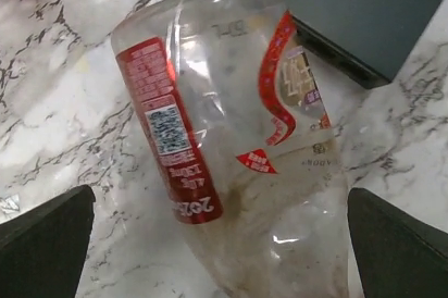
(1) Taking the point where the gripper's fingers meet when closed as the origin, give the x, y, z location of the bottle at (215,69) in centimeters along the camera axes, x right, y down, z forward.
Solution: (0.0, -4.0, -2.8)
(2) Assuming camera axes x right, y down, z forward, what's the position vector of the label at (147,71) with respect to the gripper fingertips, in centimeters?
Solution: (-1.9, -3.9, -2.9)
